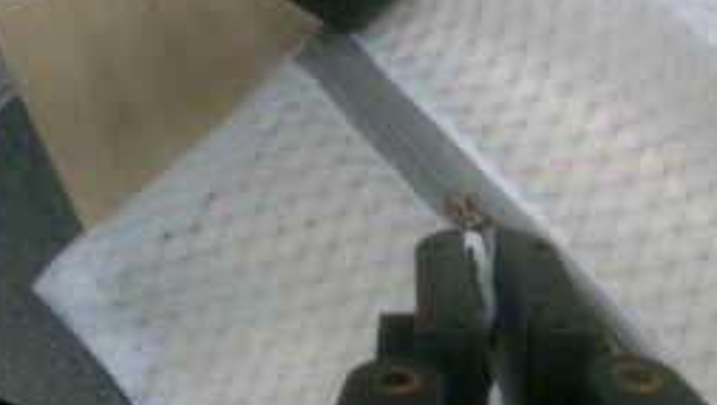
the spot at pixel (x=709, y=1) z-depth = 0.123 m
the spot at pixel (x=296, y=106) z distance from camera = 0.152 m
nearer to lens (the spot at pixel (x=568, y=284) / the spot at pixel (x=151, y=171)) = the spot at pixel (x=568, y=284)
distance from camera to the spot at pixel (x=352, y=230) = 0.142 m
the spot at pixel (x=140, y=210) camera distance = 0.157 m
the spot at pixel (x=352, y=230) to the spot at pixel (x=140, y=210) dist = 0.054 m
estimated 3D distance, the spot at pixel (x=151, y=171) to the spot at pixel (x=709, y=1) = 0.142 m
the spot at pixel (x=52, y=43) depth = 0.199 m
